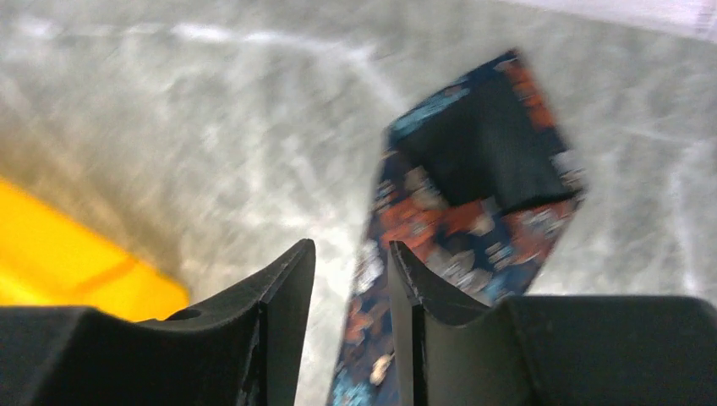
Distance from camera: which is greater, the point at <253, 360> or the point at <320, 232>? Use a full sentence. In terms of distance to the camera, between the point at <253, 360> and the point at <320, 232> the larger belongs to the point at <320, 232>.
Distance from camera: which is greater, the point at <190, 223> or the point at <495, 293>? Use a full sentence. In terms of distance to the camera, between the point at <190, 223> and the point at <495, 293> the larger belongs to the point at <190, 223>.
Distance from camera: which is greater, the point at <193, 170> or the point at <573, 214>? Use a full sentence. In terms of distance to the camera, between the point at <193, 170> and the point at <573, 214> the larger belongs to the point at <193, 170>.
